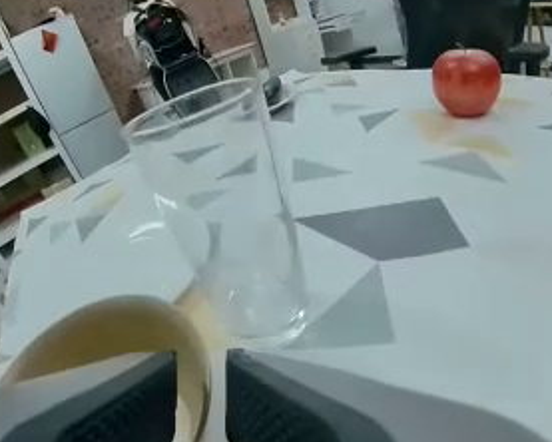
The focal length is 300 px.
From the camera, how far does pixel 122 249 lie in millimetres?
279

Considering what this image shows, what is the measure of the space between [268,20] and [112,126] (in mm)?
2189

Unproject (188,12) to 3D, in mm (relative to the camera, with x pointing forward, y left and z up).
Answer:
(2717, 840, 2233)

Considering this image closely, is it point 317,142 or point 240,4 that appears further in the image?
point 240,4

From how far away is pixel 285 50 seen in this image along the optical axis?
319.0cm

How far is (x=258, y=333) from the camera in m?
0.166

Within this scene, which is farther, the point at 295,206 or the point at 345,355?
the point at 295,206

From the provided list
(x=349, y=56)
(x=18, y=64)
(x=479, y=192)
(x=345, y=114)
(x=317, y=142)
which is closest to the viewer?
(x=479, y=192)

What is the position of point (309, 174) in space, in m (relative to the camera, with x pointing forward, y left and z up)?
(0.310, -0.035, 0.047)

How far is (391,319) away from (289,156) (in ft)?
0.769

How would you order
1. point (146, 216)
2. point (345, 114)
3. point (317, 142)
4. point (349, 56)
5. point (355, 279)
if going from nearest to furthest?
point (355, 279) → point (146, 216) → point (317, 142) → point (345, 114) → point (349, 56)

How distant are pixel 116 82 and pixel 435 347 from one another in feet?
10.557

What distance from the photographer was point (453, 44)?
95.1 centimetres

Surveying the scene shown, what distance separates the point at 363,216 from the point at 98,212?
33.3 centimetres

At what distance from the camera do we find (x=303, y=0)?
3.291 m

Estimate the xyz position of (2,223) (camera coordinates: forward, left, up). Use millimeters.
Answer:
(2008, 2410, -55)

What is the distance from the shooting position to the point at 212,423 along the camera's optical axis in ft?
0.436

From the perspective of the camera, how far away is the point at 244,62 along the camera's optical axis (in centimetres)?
293.4

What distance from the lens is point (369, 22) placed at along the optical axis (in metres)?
3.374

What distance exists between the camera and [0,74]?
1745 millimetres

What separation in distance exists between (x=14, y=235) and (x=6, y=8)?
2.094m

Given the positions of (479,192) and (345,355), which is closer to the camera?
(345,355)

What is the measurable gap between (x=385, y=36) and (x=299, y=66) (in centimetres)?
121.5
